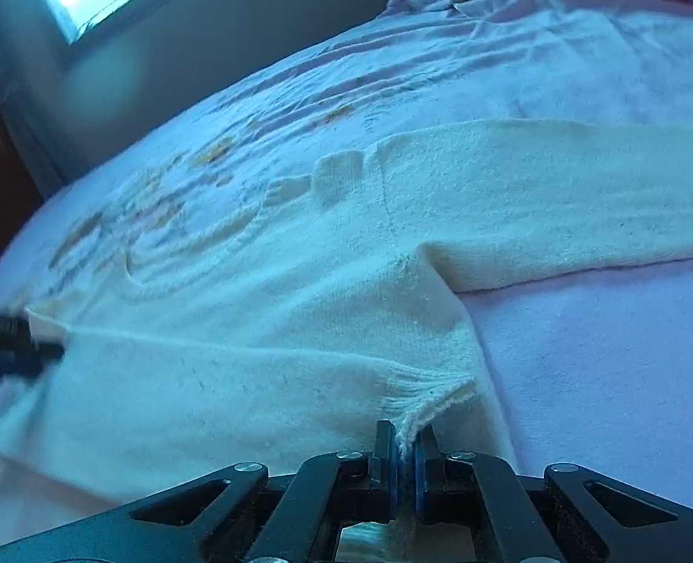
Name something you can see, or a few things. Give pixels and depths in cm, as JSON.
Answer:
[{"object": "cream knit sweater", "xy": [279, 291], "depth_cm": 25.6}]

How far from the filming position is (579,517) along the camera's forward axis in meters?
0.062

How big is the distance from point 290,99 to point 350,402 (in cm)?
55.0

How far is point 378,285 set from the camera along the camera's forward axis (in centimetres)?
21.4

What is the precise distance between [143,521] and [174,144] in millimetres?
817

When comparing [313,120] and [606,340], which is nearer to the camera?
[606,340]

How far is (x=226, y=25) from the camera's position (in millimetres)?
1595

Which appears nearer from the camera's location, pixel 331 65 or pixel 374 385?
pixel 374 385

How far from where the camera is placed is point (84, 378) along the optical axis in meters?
0.280

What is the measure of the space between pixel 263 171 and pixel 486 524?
0.393 m

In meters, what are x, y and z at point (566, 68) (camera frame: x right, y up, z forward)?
(0.184, 0.192, 0.342)

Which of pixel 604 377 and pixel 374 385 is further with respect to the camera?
pixel 374 385

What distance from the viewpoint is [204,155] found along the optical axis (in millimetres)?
590

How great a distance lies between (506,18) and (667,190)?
1.590ft

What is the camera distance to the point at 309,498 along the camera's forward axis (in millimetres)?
75

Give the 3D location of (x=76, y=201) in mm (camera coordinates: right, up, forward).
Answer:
(-636, 197, 947)

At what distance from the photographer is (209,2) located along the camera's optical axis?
1.544m

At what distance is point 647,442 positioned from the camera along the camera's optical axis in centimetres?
11.4
